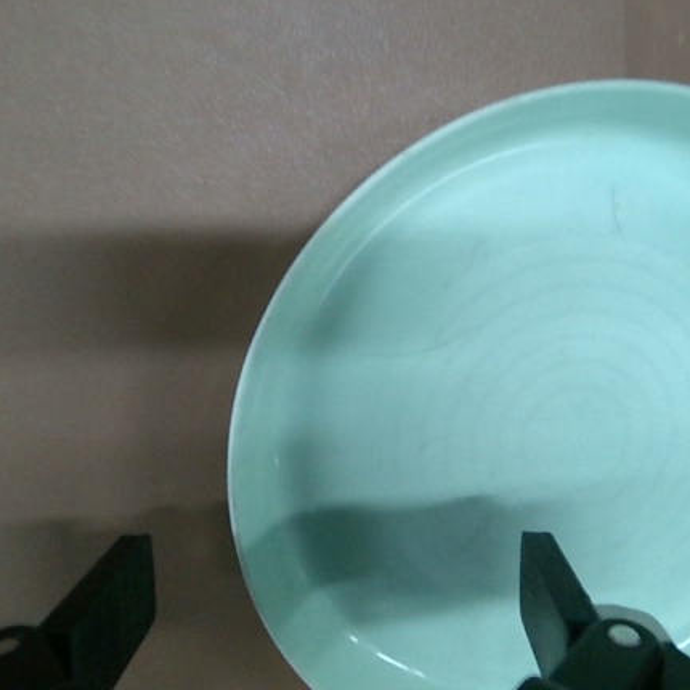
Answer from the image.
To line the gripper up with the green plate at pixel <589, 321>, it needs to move 0.07 metres to the right.
